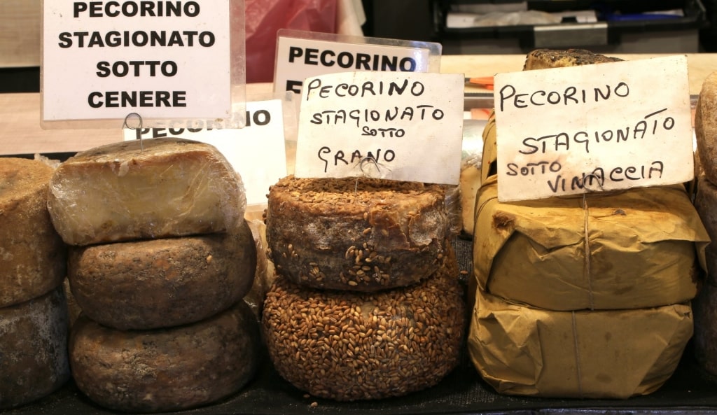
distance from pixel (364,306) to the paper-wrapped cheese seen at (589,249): 19.9 centimetres
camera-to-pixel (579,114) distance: 102.9 centimetres
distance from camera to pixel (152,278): 98.5 centimetres
